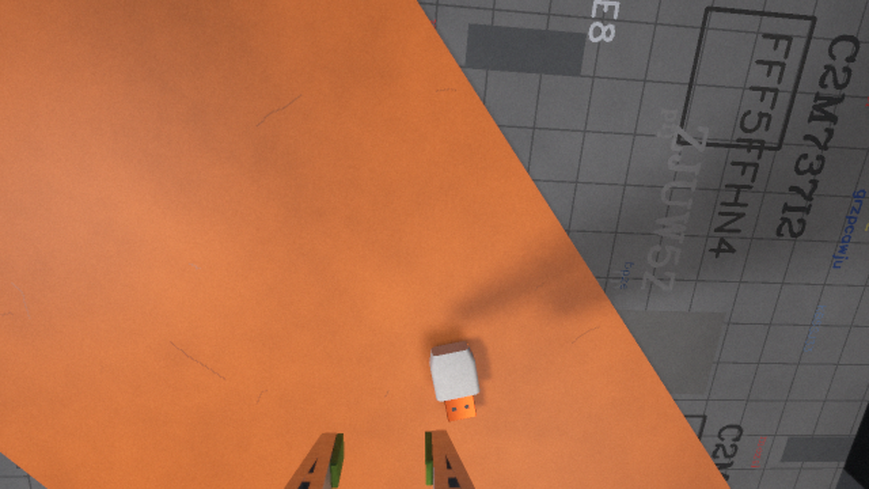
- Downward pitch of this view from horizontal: 69°
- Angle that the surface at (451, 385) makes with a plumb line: 90°
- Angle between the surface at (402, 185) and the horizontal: 0°
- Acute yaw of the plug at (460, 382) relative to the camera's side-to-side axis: 81°
